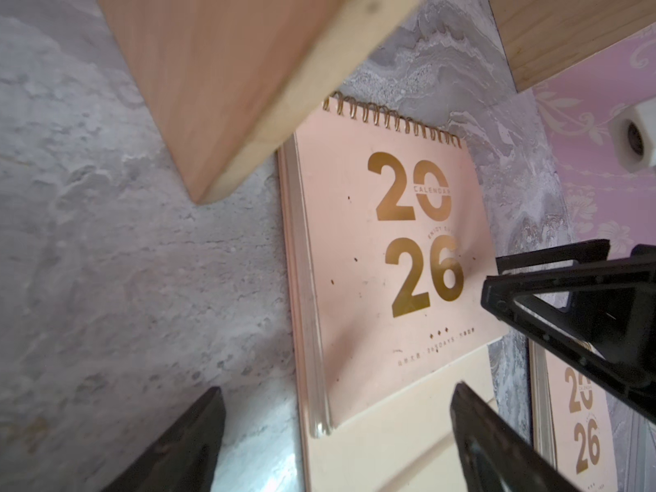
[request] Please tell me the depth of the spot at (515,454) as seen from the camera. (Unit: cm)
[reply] 6.3 centimetres from the camera.
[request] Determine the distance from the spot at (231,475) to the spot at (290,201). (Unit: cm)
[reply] It's about 9.9 centimetres.
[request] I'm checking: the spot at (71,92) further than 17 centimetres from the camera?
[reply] no
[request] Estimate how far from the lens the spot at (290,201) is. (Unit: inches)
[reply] I'd estimate 4.9 inches.
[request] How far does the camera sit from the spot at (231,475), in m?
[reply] 0.100 metres from the camera.
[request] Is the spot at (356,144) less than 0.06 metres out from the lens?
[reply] no
